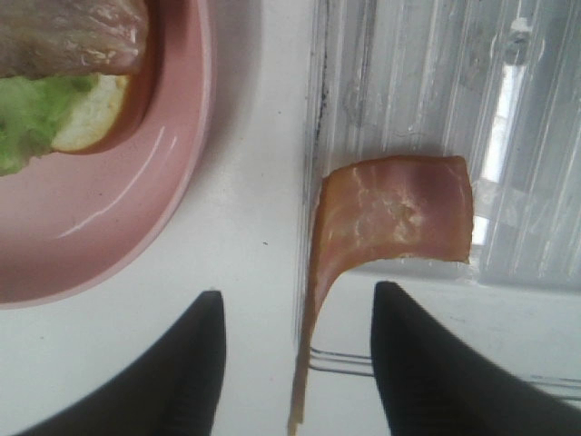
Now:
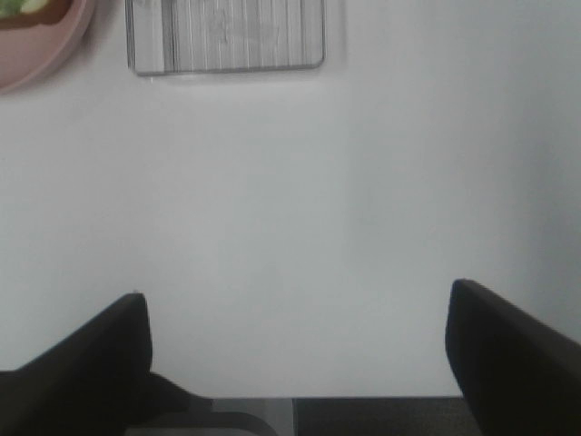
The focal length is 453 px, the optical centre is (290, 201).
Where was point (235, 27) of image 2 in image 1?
[491, 209]
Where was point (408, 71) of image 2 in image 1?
out of view
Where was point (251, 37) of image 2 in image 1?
[518, 231]
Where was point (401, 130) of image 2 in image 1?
out of view
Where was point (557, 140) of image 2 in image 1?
out of view
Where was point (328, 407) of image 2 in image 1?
out of view
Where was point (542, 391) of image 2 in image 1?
on the gripper
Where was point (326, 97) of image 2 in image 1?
out of view
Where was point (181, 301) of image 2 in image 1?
out of view
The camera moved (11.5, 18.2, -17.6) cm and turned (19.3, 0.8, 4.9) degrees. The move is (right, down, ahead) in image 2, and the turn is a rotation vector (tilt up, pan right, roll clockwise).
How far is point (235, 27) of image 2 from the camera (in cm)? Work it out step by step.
Same point in image 1: (491, 209)
Lens distortion: small
Corrected for the turn = (491, 209) rotated by (-19.3, -0.8, -4.9) degrees = (502, 349)
Parallax in y = 349 − 27 = 322 px
Pixels from centre = 349 − 201 = 148 px
Depth = (focal length × move down − pixels from centre × move ahead) / parallax = (453 × 18.2 − 148 × (-17.6)) / 322 = (8244.6 − (-2604.8)) / 322 = 10849.4 / 322 = 33.7 cm
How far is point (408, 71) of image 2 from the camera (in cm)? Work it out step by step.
Same point in image 1: out of view, so can't triangulate
Estimated depth ≈ 32.8 cm
